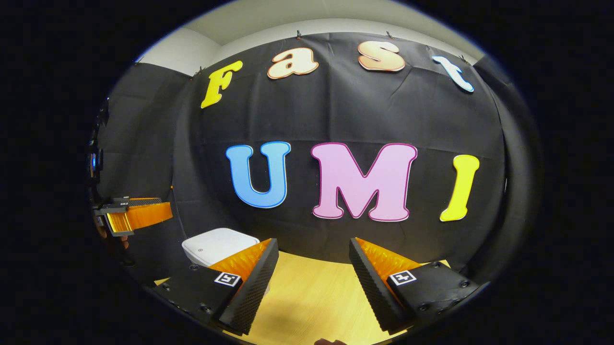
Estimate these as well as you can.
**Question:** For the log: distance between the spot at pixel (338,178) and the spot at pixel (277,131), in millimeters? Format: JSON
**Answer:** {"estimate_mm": 310}

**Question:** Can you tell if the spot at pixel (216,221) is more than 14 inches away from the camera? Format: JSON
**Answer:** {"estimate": true}

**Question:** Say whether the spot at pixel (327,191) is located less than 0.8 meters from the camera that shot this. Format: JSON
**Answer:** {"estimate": true}

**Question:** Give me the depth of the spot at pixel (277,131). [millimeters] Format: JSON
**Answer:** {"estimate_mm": 569}

